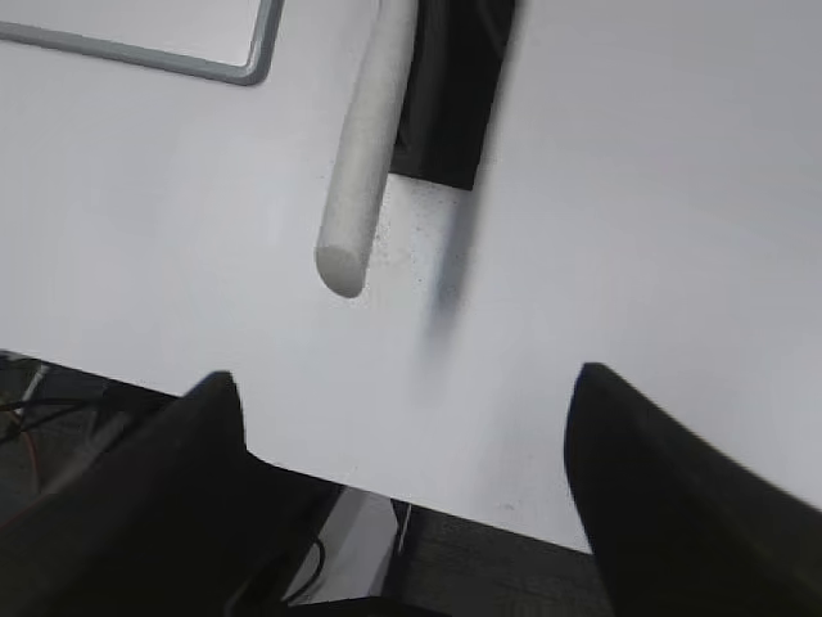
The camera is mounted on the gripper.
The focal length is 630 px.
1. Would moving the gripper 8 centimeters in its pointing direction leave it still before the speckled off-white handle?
Yes.
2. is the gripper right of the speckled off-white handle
Yes.
